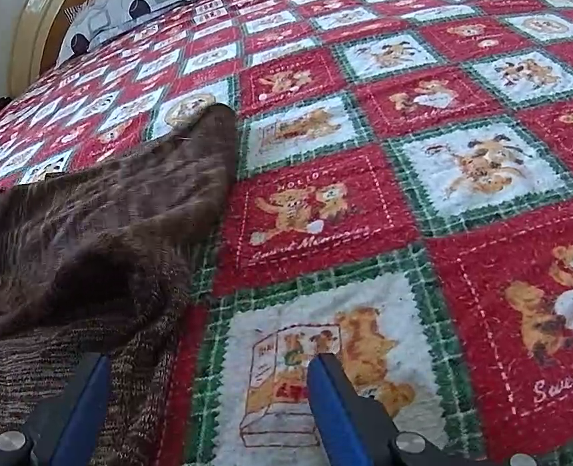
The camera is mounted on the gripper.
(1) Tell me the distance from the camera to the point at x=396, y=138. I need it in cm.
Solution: 23.2 centimetres.
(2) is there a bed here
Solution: Yes.
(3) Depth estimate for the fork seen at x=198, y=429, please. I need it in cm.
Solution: No fork visible.
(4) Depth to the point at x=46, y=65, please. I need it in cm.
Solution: 151.5 centimetres.
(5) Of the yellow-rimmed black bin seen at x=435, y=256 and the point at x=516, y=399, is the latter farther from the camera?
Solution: Not in frame.
